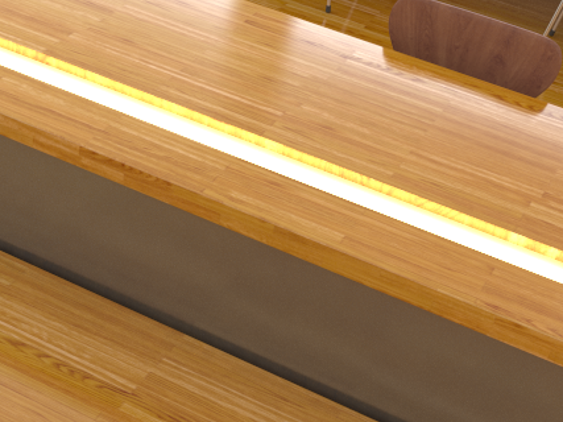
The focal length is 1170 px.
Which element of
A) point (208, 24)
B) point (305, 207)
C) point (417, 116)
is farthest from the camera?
point (208, 24)

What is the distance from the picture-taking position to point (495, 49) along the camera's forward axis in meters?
2.59

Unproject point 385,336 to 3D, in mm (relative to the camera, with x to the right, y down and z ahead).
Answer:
(175, 213, 1999)

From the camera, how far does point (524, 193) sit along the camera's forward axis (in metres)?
2.18

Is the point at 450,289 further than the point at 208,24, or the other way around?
the point at 208,24

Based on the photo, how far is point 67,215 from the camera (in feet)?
7.16

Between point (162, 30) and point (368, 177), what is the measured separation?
628mm

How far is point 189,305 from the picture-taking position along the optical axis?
7.08 feet

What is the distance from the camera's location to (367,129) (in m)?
2.27

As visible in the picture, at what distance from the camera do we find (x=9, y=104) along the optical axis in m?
2.14

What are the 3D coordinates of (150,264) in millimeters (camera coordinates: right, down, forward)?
(-241, 98, 2150)

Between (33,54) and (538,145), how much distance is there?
102 cm

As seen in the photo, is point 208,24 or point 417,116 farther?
point 208,24

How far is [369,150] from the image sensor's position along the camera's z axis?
87.1 inches

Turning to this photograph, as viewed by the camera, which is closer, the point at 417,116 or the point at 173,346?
the point at 173,346

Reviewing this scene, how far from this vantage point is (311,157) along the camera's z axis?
7.11 feet

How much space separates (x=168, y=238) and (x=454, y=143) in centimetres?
60

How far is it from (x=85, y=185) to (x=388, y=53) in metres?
0.79

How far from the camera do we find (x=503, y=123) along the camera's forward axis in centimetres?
238

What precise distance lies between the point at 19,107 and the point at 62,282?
0.35 m

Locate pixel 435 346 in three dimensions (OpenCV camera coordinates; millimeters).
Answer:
(254, 223, 1962)

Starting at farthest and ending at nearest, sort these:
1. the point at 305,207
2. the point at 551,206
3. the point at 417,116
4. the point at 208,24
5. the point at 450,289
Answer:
1. the point at 208,24
2. the point at 417,116
3. the point at 551,206
4. the point at 305,207
5. the point at 450,289

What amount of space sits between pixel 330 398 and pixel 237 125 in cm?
53
